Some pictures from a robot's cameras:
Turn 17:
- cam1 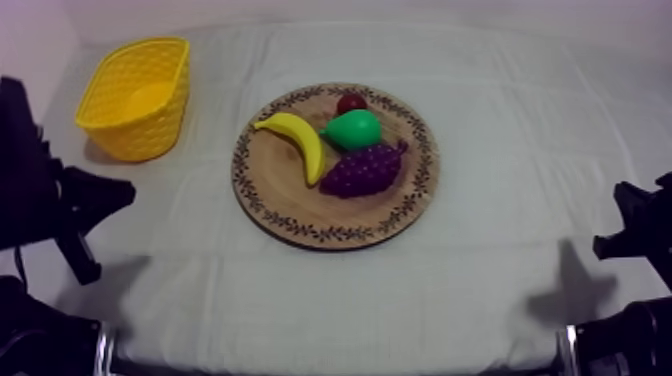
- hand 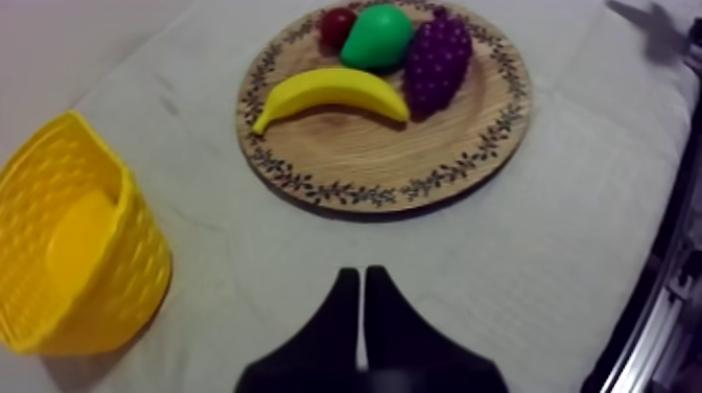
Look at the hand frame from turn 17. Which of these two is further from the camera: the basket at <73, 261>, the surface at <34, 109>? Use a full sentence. In terms of distance to the camera, between the basket at <73, 261> and the surface at <34, 109> the larger belongs to the surface at <34, 109>.
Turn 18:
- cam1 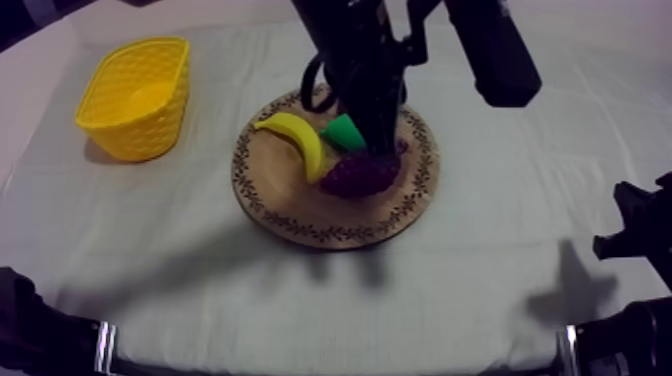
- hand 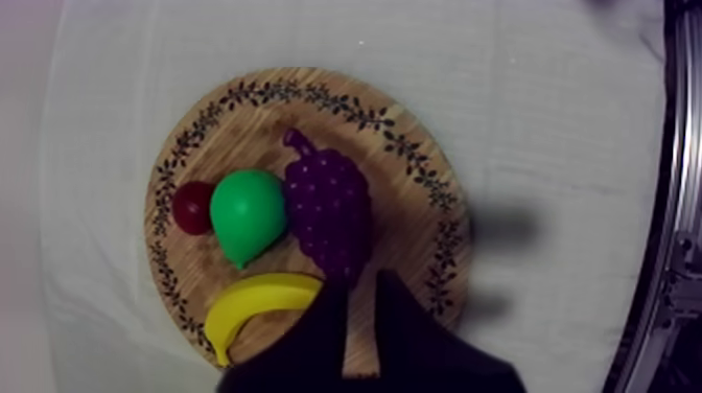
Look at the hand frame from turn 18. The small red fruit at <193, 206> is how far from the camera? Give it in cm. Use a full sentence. Along the camera's viewing axis, the small red fruit at <193, 206> is 33.9 cm out.
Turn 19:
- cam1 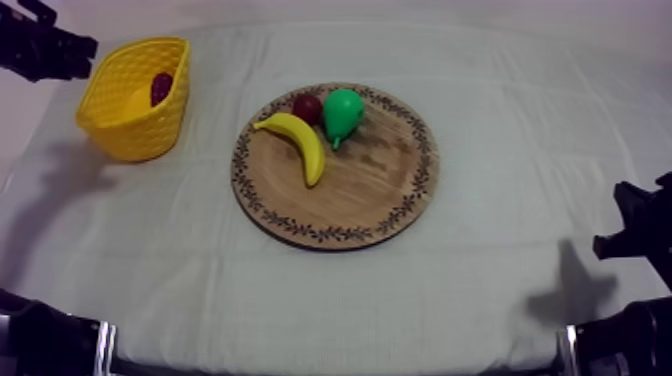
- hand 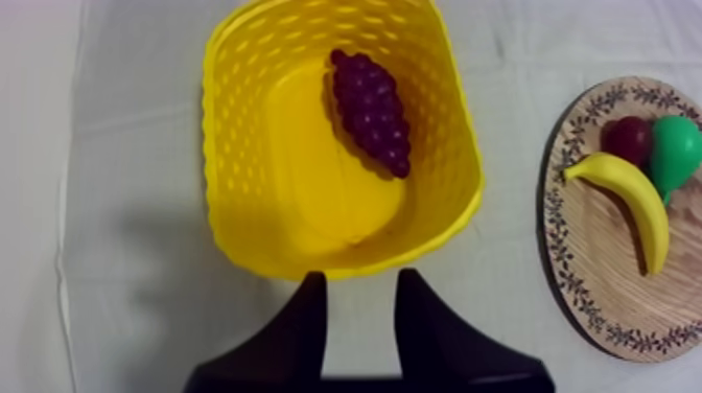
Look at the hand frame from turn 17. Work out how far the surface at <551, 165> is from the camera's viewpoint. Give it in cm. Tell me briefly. The depth of the surface at <551, 165> is 35.4 cm.
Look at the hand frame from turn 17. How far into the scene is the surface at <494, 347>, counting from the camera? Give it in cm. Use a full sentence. In camera coordinates, the surface at <494, 347> has a depth of 28.9 cm.
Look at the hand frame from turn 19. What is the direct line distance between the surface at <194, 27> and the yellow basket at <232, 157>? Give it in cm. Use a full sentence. From the surface at <194, 27> to the yellow basket at <232, 157> it is 21.7 cm.
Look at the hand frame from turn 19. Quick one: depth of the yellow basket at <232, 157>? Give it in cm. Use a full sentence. The camera is separated from the yellow basket at <232, 157> by 32.3 cm.
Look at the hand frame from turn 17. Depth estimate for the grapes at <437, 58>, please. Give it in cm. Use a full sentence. The distance from the camera to the grapes at <437, 58> is 37.9 cm.
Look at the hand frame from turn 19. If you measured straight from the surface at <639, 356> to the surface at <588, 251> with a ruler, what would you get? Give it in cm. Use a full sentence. Between the surface at <639, 356> and the surface at <588, 251>, the distance is 13.7 cm.
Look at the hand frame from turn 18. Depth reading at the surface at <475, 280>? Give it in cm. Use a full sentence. Seen from the camera, the surface at <475, 280> lies at a depth of 33.2 cm.
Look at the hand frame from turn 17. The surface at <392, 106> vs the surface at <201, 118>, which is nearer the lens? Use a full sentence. Of the surface at <201, 118> and the surface at <392, 106>, the one nearer the lens is the surface at <392, 106>.
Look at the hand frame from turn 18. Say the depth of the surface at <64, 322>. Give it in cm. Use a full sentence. Relative to the camera, the surface at <64, 322> sits at a depth of 46.8 cm.
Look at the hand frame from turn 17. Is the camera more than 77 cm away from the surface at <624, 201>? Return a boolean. False
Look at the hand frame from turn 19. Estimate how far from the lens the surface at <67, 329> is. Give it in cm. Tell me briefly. The surface at <67, 329> is at a depth of 37.7 cm.
